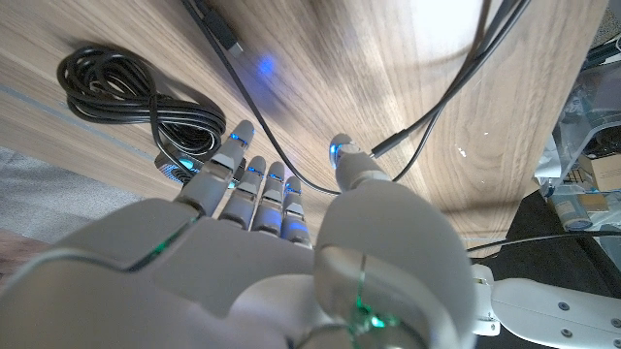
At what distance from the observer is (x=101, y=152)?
0.348m

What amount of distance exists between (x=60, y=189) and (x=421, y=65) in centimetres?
66.7

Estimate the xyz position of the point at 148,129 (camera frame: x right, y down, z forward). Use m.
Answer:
(-0.197, -0.058, 0.269)

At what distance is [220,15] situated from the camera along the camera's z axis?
138 mm

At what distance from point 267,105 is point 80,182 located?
53.6cm

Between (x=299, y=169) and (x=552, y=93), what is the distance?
0.244 metres

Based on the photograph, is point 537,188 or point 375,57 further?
point 537,188

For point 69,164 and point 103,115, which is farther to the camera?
point 69,164

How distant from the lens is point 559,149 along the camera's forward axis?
1058mm

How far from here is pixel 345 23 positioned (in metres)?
0.133

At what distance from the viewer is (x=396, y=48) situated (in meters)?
0.142

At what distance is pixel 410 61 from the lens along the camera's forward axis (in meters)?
0.148

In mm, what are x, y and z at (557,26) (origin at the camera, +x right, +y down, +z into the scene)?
(140, -79, 120)

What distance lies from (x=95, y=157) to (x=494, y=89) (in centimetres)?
54.2

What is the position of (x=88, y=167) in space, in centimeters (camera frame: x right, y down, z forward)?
(-41.7, -2.2, 41.3)

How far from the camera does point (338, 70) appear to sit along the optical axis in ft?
0.531

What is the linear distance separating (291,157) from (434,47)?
0.597 ft

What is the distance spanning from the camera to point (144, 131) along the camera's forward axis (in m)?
0.275

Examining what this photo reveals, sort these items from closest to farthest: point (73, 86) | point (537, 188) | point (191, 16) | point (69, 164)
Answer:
point (191, 16) < point (73, 86) < point (69, 164) < point (537, 188)

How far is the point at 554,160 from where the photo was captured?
3.571 ft

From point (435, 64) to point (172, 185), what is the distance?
18.58 inches

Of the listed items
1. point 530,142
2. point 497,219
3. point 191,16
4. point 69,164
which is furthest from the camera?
point 69,164

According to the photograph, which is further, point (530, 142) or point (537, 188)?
point (537, 188)
